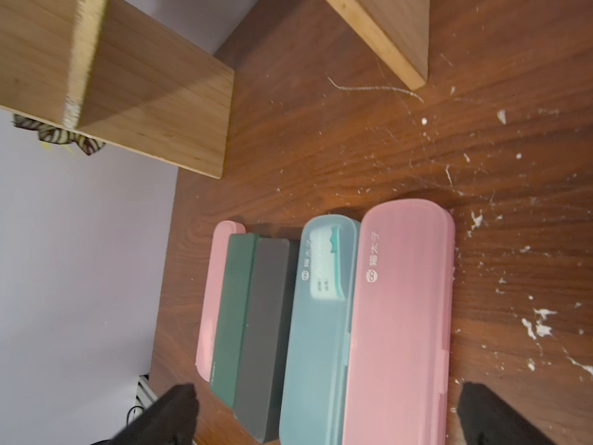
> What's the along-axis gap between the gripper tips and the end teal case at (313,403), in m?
0.109 meters
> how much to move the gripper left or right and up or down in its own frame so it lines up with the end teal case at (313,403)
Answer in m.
left: 0.009 meters, then down: 0.152 meters
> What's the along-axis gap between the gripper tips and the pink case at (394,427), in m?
0.062 meters
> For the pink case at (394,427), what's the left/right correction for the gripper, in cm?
right: 4.9 centimeters
